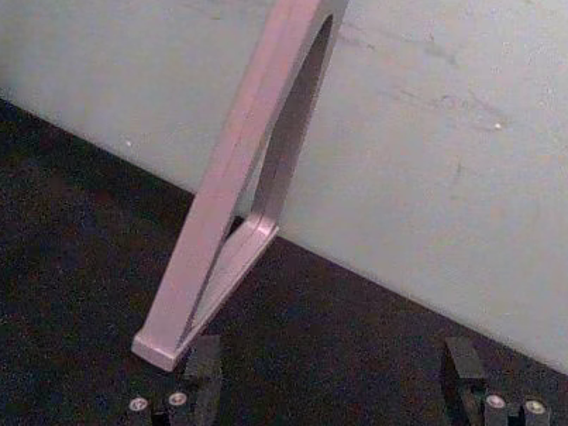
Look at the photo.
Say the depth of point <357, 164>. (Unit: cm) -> About 41.4 cm from the camera.
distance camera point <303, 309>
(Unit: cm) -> Depth: 38.4 cm.
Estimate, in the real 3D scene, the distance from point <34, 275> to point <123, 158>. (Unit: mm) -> It comes to 165 mm.
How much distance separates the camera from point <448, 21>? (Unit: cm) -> Its depth is about 35.4 cm.
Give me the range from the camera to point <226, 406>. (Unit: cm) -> It's 29.8 cm away.
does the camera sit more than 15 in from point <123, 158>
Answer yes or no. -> yes
